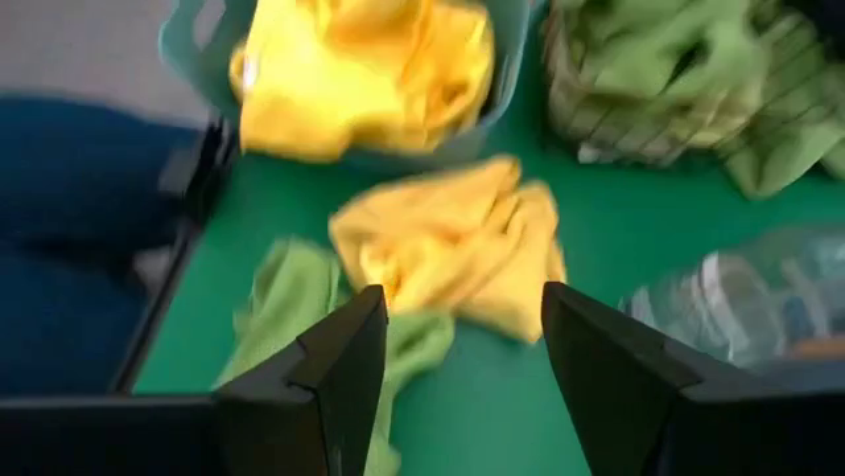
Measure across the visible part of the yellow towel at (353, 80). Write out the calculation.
True span ≈ 21.1 cm
Opposite edges: (231, 80), (490, 80)
Apparent span = 490 - 231 = 259 px
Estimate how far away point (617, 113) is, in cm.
37.0
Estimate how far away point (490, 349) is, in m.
0.365
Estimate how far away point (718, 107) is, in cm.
35.3
